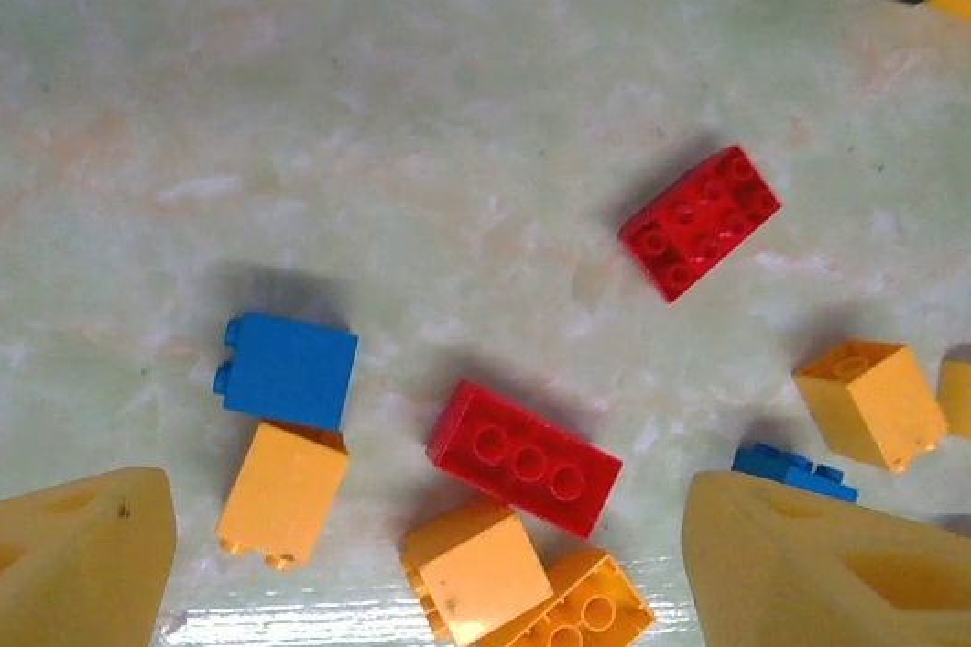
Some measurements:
(1) Asked which side of the studs-up orange brick seen at (x=865, y=391) the blue brick seen at (x=292, y=365) is on, which answer would be the truth, right or left?
Solution: left
(2) After a quarter turn to the left, which edge would the blue brick seen at (x=292, y=365) be closer to, the top or bottom?
Solution: bottom
(3) When the orange-yellow block seen at (x=283, y=493) is pulled away from the studs-up orange brick seen at (x=865, y=391), which side of the orange-yellow block seen at (x=283, y=493) goes first, right or left?
Solution: left
